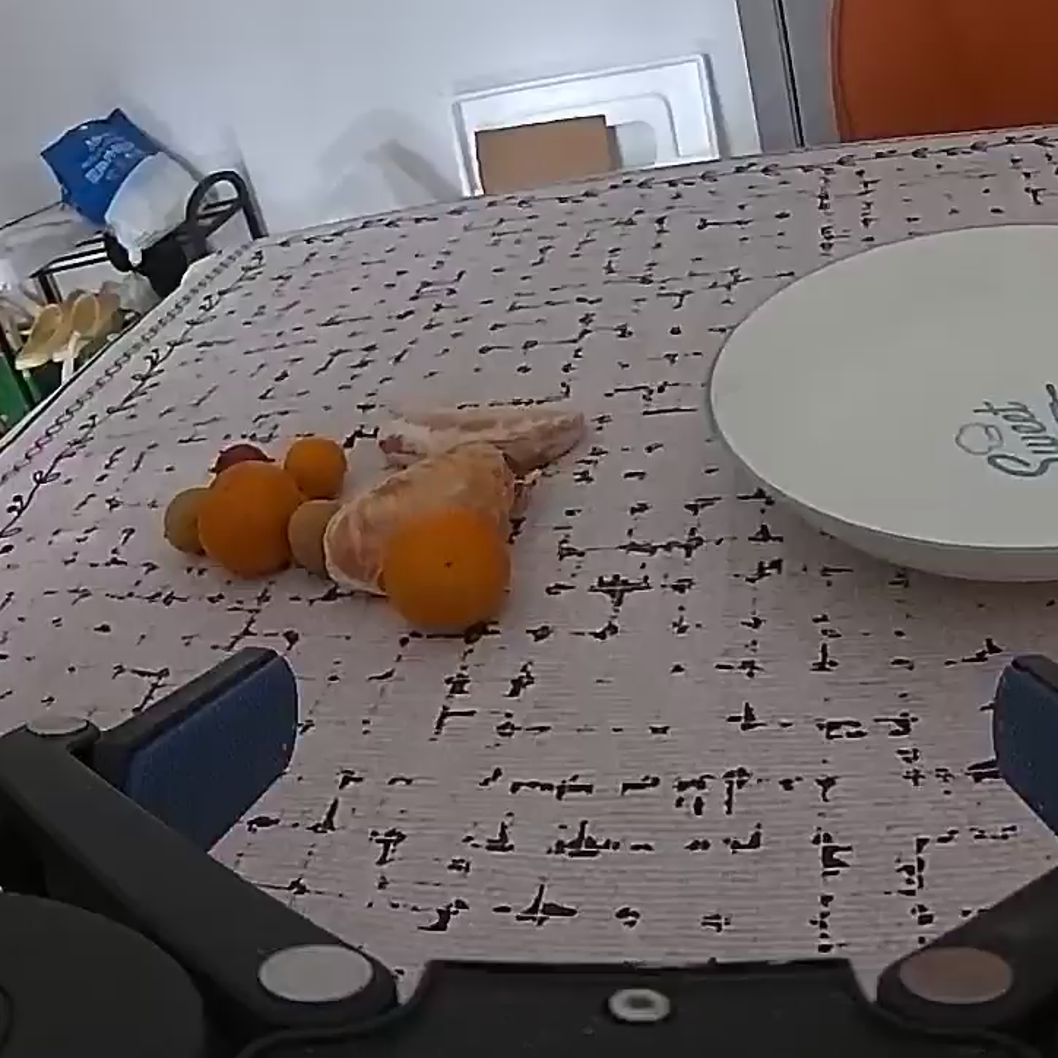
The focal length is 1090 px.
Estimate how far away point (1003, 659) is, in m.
0.27
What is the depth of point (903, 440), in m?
0.37
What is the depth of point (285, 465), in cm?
41.5
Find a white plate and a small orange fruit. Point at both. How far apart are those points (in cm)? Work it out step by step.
White plate: pixel (1001, 401), depth: about 37.3 cm
Small orange fruit: pixel (449, 558), depth: about 32.1 cm
Difference across the image: about 19.1 cm
Depth difference = 37.3 - 32.1 = 5.2 cm
Straight-line distance = sqrt(difference across the image^2 + depth difference^2) = sqrt(19.1^2 + 5.2^2) = 19.8 cm
